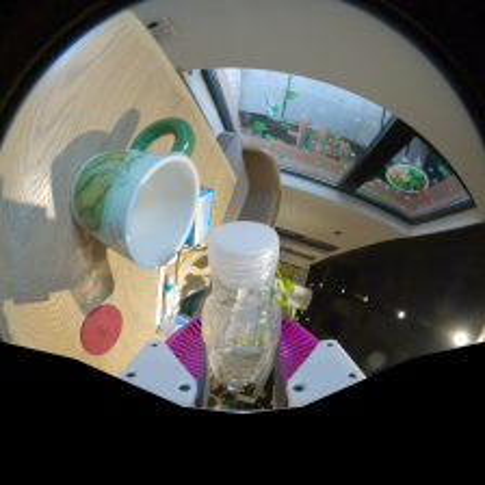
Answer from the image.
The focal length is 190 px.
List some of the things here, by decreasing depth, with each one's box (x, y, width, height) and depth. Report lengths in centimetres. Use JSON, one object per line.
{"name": "brown chair", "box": [217, 132, 64, 95], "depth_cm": 135.3}
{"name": "blue white box", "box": [186, 186, 28, 61], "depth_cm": 37.1}
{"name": "red round coaster", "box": [80, 305, 43, 50], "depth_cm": 17.8}
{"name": "white green mug", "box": [71, 117, 128, 151], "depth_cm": 15.8}

